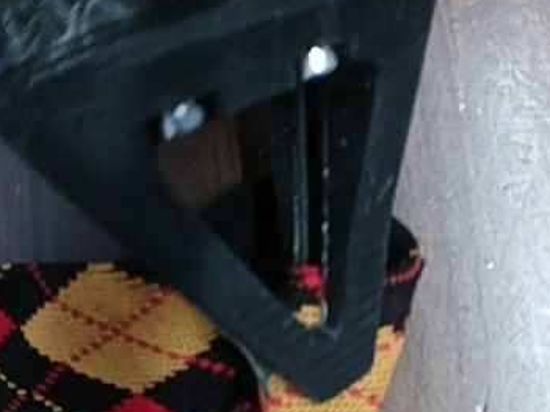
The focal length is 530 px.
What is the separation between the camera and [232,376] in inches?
4.53

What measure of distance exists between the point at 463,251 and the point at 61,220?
109 mm

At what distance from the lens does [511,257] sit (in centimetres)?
12.1

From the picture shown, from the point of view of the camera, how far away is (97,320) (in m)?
0.122

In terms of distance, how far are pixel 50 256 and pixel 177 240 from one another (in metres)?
0.087

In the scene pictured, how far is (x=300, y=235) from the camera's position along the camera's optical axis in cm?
10.4

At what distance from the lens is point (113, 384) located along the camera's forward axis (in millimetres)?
120

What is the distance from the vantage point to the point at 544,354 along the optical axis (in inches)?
4.51

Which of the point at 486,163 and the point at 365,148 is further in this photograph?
the point at 486,163

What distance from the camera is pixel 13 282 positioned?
5.15 inches

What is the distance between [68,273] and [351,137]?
8.1 centimetres

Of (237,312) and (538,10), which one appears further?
(538,10)

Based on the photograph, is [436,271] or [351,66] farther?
[436,271]

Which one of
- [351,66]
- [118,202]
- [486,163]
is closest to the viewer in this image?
[118,202]

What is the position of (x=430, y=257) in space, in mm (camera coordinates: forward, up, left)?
(125, -12, -38)

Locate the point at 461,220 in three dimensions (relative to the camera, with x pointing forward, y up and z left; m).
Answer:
(0.126, -0.003, -0.046)

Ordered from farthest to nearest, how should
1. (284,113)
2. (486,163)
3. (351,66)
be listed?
(486,163)
(284,113)
(351,66)

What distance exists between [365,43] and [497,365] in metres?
0.085

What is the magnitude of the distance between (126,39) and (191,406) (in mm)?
89

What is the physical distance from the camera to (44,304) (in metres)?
0.127

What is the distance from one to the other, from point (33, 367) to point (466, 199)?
0.120 m

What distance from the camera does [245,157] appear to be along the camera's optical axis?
138mm

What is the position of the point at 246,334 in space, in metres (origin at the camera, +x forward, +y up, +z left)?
(0.085, -0.021, 0.005)
